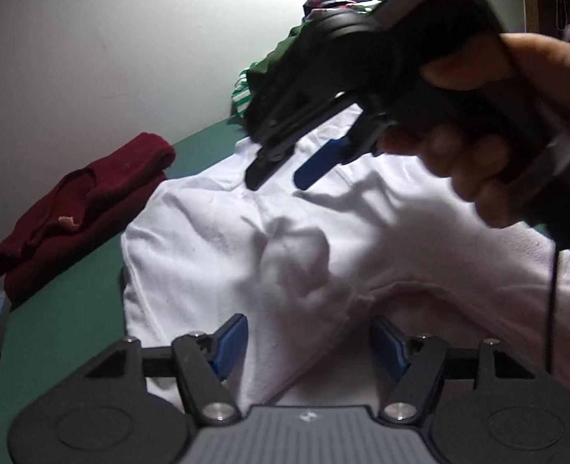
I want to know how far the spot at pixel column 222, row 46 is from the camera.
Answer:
The spot at pixel column 222, row 46 sits about 47.6 cm away.
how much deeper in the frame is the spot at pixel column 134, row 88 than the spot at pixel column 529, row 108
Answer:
The spot at pixel column 134, row 88 is farther by 36.0 cm.
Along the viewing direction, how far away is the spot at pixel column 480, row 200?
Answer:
About 11.3 cm from the camera.
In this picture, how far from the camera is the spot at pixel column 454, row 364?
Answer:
8.4 cm.
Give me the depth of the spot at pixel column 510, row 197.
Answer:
Looks like 9.9 cm.
